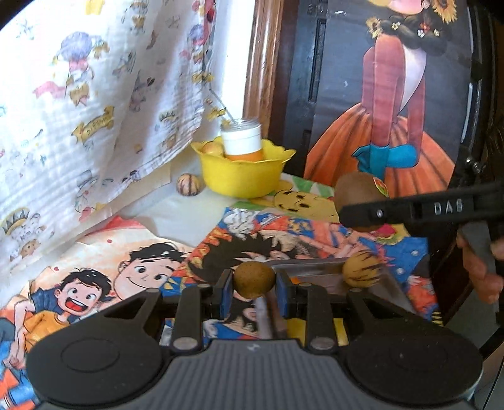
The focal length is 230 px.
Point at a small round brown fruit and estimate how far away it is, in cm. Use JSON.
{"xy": [253, 279], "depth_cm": 13.9}
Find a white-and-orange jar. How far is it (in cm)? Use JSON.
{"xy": [241, 142], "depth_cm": 43.6}
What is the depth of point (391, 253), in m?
0.332
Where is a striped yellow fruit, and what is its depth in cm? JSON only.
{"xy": [361, 272], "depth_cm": 26.4}
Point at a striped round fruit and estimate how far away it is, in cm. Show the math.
Location: (187, 184)
Edges: (176, 184), (202, 184)
Size in the image = 202 - 176 = 26 px
Real size: about 5.6 cm
Depth = focal length * real size / size in the image = 230 * 5.6 / 26 = 49.5 cm
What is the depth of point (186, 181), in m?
0.465
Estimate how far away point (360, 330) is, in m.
0.067
